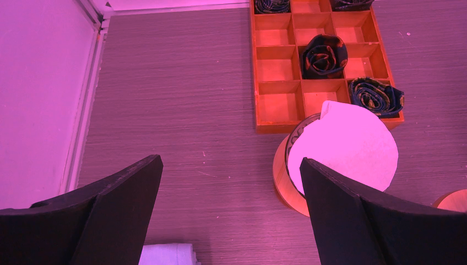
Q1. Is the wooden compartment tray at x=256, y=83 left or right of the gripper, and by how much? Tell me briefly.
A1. Should be 4.7cm right.

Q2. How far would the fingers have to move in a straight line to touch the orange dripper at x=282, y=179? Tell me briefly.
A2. Looks like 15.7cm.

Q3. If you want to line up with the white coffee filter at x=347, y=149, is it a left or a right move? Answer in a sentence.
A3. I'd say right.

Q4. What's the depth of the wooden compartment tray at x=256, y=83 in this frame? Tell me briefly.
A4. Somewhere near 45.5cm.

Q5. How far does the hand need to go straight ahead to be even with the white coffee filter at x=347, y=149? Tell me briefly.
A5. 5.5cm along the approach axis.

